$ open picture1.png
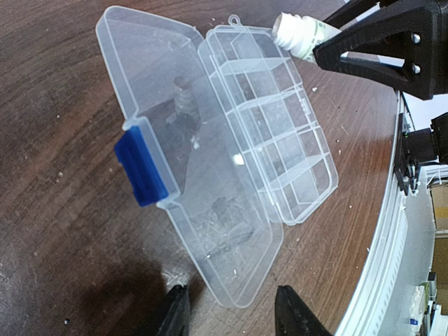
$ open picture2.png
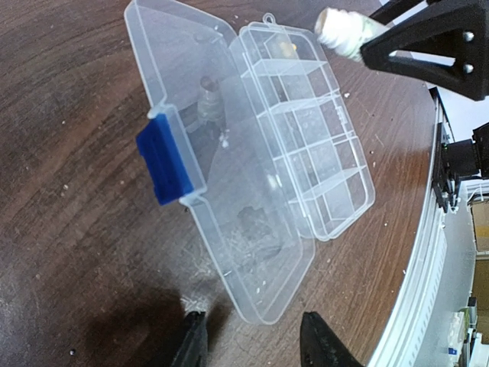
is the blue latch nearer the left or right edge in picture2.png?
left
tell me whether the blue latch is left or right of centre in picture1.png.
left
